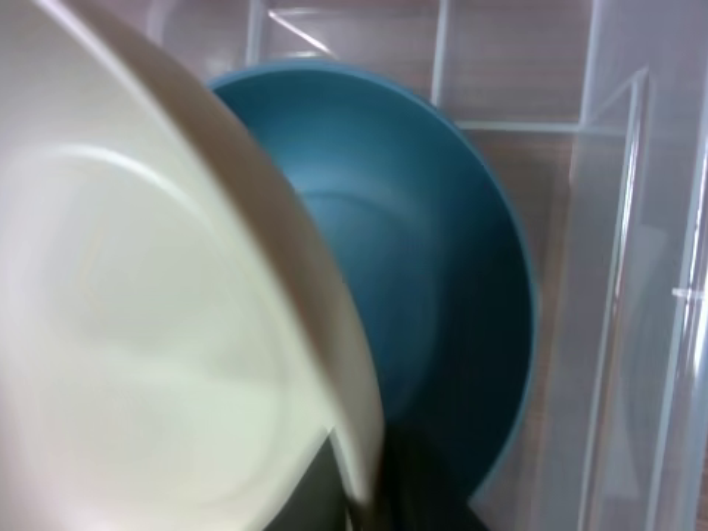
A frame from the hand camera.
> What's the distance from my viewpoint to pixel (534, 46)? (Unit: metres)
0.220 m.
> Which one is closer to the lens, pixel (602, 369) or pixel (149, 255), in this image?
Pixel (149, 255).
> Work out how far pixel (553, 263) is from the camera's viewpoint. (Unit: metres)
0.219 m.
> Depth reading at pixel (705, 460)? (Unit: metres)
0.199 m.
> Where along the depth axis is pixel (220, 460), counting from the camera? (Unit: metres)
0.133 m.
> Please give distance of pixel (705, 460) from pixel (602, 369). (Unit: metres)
0.057 m.
